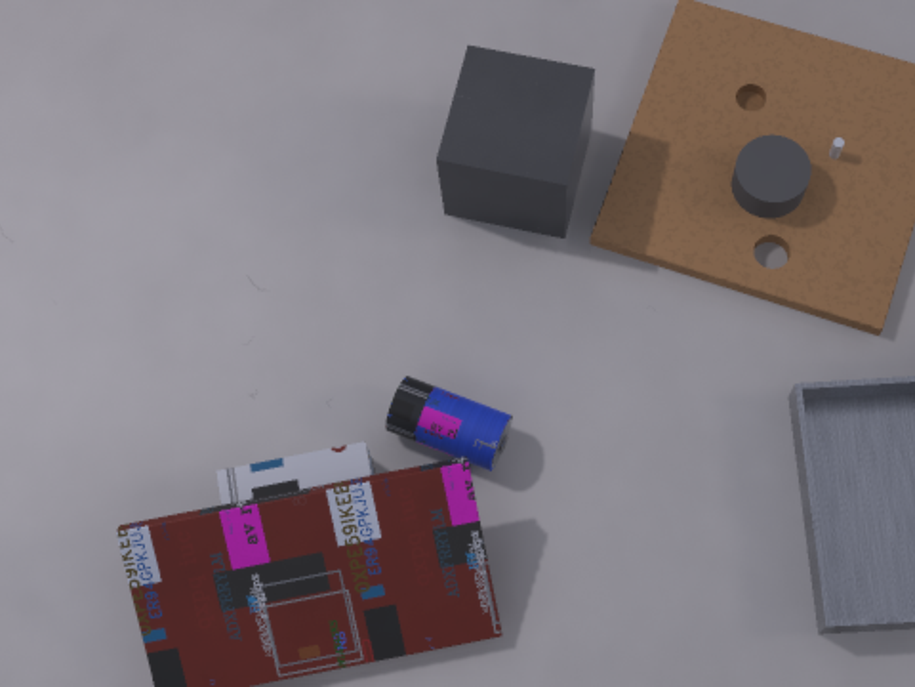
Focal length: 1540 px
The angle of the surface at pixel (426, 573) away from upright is 59 deg.
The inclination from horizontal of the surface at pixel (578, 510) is 0 deg.
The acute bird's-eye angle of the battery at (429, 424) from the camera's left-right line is 23 deg.
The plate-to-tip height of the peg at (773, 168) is 2 centimetres.
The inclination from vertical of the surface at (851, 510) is 90 deg.
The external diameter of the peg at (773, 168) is 3 centimetres.
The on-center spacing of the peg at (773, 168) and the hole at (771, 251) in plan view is 3 centimetres.
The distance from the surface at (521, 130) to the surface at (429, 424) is 13 centimetres.
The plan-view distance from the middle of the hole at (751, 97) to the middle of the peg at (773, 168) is 5 centimetres.
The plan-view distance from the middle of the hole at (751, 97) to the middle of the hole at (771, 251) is 8 centimetres.
